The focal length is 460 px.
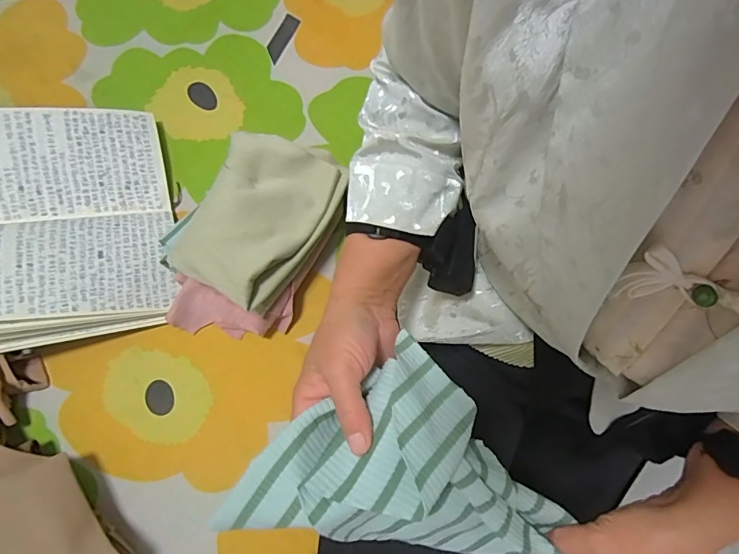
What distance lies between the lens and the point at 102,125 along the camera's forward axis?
23.27 inches

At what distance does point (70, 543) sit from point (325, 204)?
434 millimetres

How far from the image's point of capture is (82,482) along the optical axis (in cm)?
53.0

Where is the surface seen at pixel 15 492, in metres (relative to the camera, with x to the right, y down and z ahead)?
(-0.354, 0.216, 0.464)

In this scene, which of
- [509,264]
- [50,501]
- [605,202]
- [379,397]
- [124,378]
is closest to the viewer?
[605,202]

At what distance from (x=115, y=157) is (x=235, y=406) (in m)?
0.35

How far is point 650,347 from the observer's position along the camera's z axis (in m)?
0.24

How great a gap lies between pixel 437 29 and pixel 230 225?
31.8cm

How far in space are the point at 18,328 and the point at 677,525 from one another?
2.011 feet

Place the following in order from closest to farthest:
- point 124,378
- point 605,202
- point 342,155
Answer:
point 605,202 → point 124,378 → point 342,155

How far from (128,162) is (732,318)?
0.64 m

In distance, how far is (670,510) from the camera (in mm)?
288

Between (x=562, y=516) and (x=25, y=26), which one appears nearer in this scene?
(x=562, y=516)

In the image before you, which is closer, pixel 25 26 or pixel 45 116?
pixel 45 116

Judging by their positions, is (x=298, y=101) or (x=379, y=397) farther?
(x=298, y=101)

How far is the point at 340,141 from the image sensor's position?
2.084 feet

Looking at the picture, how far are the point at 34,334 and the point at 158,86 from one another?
375 millimetres

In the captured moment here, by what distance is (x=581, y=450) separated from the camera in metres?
0.48

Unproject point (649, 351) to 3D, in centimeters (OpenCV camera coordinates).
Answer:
(15.2, 4.0, 24.4)

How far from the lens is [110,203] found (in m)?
0.58

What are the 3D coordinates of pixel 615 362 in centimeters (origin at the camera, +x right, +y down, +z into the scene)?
(14.0, 4.9, 25.7)

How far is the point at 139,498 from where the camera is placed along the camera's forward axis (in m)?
0.53

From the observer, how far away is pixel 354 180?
354 mm
